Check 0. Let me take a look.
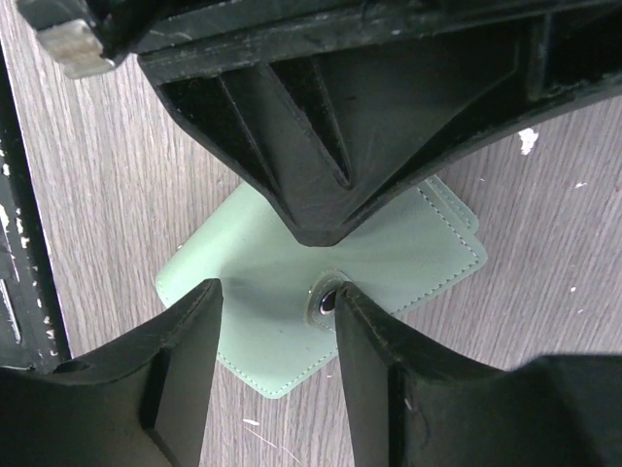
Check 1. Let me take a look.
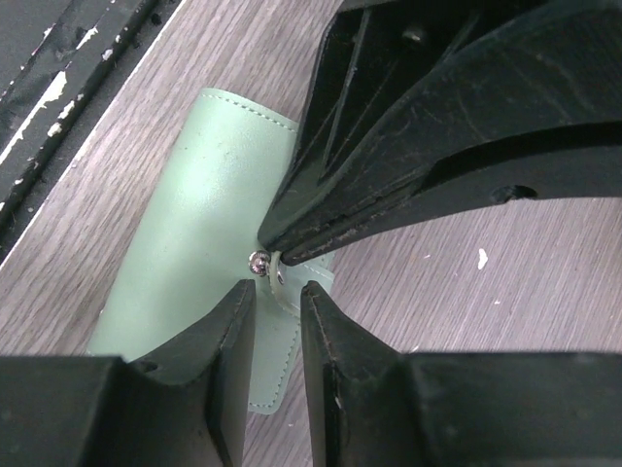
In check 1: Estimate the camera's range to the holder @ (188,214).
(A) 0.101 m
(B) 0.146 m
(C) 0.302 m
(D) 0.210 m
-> (B) 0.146 m
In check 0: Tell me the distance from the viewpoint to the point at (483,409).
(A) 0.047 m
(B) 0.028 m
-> (A) 0.047 m
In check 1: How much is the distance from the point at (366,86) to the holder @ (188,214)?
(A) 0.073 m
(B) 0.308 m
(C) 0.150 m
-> (A) 0.073 m
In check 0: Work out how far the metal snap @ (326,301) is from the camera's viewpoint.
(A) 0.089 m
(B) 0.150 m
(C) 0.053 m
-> (B) 0.150 m
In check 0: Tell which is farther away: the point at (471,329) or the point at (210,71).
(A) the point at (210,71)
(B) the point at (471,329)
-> (B) the point at (471,329)
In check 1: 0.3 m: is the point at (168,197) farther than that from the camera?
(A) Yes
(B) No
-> (B) No
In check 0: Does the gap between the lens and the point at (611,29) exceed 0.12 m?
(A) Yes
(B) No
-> (B) No
